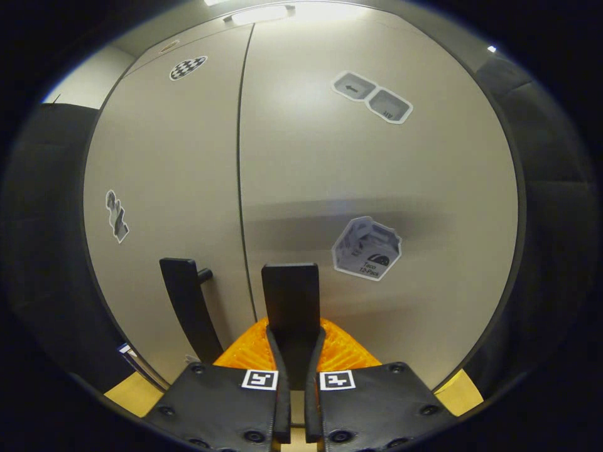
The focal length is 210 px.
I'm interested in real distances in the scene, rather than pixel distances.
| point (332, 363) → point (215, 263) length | 11.9 cm |
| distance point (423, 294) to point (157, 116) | 31.4 cm |
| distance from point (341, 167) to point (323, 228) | 4.9 cm |
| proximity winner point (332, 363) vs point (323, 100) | Point (332, 363) |
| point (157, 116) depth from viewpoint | 13.9 cm |
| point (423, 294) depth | 13.6 cm |
